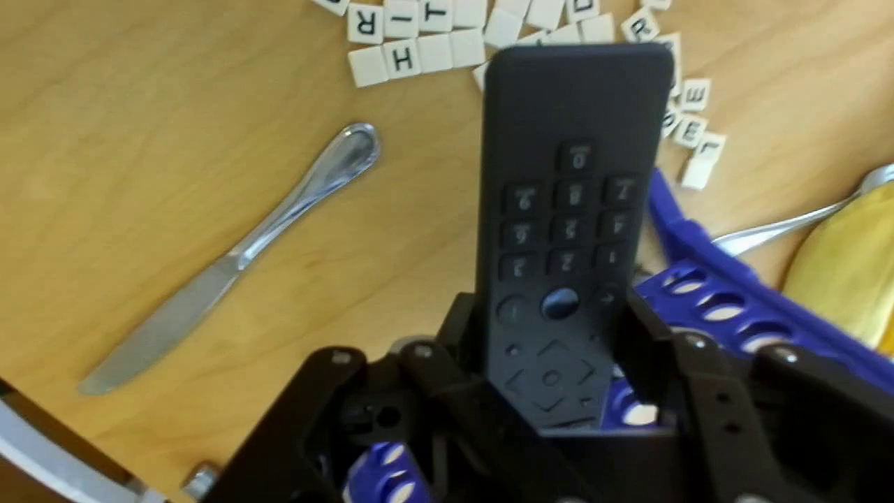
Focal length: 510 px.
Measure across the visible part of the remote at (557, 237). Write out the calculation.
Physical size: about 4.4 cm
Edge pixels: (478, 234), (638, 241)
Apparent size = sqrt((638 - 478)^2 + (241 - 234)^2) = 160 px
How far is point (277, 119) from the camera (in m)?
0.297
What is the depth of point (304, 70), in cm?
28.9
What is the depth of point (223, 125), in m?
0.293
